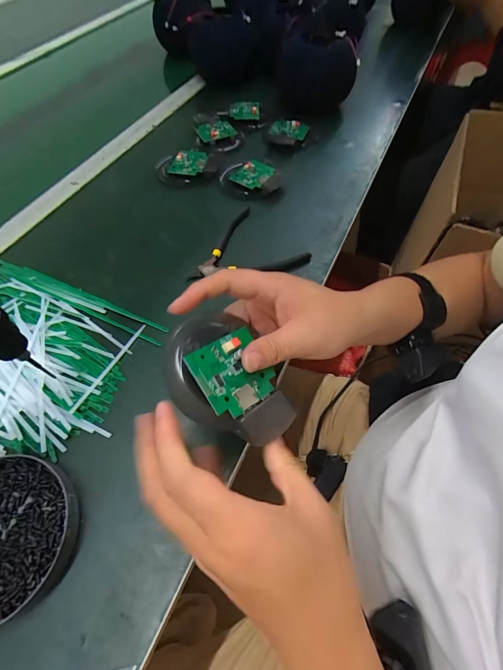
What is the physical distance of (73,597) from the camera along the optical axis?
0.770 feet

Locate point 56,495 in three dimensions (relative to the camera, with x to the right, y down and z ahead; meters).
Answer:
(-0.155, 0.128, 0.256)

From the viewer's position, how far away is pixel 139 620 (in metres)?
0.228

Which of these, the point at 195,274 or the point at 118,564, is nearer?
the point at 118,564

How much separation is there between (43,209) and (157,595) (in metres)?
0.492

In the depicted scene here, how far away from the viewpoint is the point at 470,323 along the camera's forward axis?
387 millimetres

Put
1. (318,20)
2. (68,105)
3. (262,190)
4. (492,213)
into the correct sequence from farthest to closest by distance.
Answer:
(68,105) > (492,213) > (318,20) > (262,190)

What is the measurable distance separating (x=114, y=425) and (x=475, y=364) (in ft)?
1.045

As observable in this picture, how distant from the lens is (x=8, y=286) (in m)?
0.385

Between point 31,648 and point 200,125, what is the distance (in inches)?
26.50

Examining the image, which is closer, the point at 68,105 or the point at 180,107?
the point at 180,107

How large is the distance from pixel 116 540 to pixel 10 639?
82 mm

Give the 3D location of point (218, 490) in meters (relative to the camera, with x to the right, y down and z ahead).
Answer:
(-0.018, 0.083, 0.171)

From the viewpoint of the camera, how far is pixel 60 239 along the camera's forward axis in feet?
1.349

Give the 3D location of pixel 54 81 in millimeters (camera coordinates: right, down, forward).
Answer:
(-617, -796, 1005)

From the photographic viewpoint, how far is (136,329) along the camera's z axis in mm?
352

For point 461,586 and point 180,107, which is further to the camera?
point 180,107

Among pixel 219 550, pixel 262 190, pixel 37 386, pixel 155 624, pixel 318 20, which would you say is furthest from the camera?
pixel 318 20

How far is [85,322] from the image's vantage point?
1.176ft

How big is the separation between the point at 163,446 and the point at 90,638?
0.168m

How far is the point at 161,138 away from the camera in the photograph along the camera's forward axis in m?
0.576

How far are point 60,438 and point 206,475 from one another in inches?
7.38

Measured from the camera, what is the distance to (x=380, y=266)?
97.9cm
